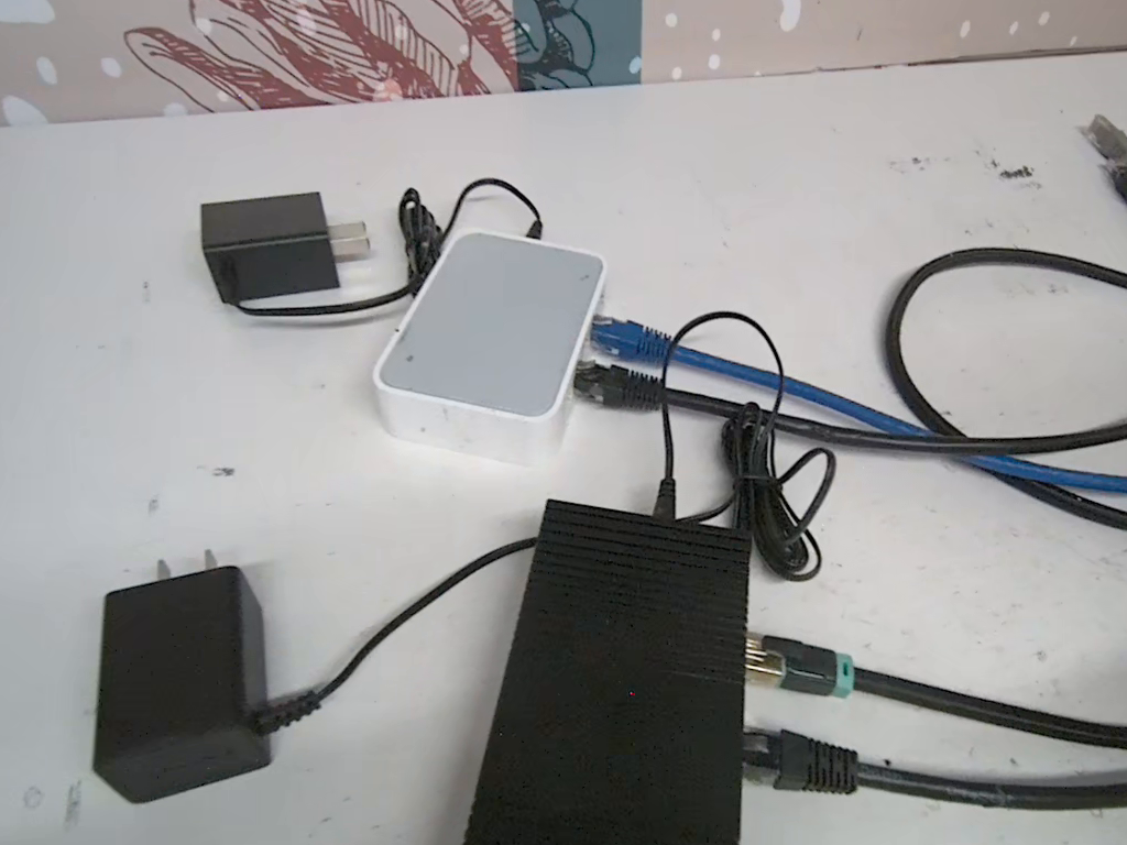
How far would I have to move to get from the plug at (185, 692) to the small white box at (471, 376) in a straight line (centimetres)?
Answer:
Roughly 13.3cm.
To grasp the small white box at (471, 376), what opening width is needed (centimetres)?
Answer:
Somewhere near 6.8cm.
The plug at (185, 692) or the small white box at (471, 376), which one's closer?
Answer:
Looks like the plug.
